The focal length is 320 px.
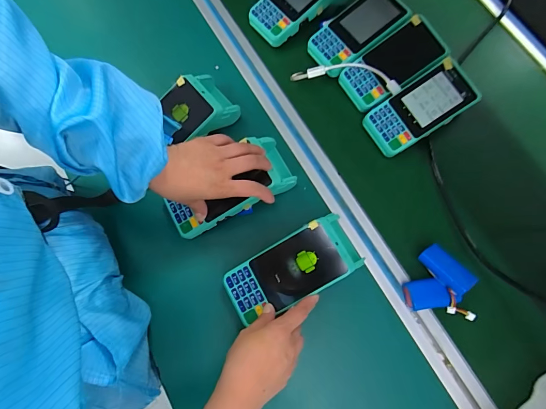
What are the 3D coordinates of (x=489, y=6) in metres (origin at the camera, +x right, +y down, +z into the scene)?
(0.386, -0.353, 0.571)

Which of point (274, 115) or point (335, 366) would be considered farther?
point (274, 115)

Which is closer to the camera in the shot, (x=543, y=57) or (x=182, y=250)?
(x=182, y=250)

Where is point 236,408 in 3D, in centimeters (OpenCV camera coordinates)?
(-3.1, 17.3, 27.0)

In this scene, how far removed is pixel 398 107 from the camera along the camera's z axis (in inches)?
18.20

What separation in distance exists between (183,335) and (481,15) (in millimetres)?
720

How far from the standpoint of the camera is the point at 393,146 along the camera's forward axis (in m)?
0.46

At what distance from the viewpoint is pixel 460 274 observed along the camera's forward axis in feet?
1.34

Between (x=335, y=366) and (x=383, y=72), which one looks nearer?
(x=335, y=366)

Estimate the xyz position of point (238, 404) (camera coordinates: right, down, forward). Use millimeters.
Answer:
(-30, 170, 272)

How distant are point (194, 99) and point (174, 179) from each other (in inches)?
6.27

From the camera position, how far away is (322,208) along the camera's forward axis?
449 millimetres

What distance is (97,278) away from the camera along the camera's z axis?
1.072ft

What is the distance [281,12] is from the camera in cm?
50.1

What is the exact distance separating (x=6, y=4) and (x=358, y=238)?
423 mm

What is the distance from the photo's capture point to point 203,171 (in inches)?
13.38

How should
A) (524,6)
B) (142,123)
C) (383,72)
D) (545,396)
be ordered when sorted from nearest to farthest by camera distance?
(142,123), (545,396), (383,72), (524,6)

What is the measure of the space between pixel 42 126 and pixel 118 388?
266mm

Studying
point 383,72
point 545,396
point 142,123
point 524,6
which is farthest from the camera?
point 524,6

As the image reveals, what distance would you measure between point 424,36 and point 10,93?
0.51 metres

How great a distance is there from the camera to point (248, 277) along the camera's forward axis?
39.0 centimetres

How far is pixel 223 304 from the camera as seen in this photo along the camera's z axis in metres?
0.42

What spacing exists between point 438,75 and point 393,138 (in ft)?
0.35
